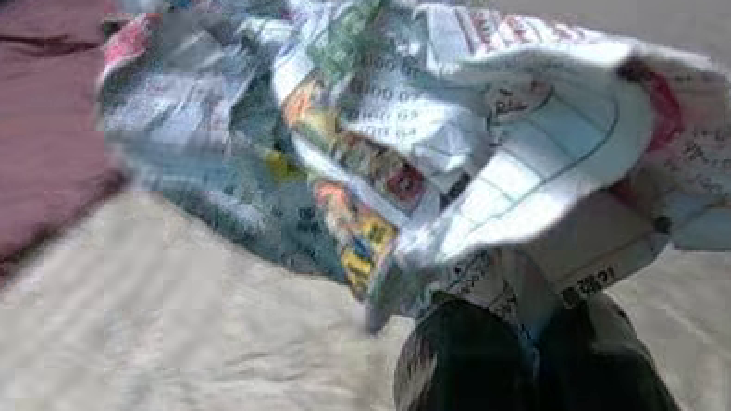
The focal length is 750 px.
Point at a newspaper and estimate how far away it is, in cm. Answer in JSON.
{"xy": [408, 141], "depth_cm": 8.6}
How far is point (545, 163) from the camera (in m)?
0.074
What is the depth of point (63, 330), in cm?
67.4
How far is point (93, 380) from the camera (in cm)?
62.5
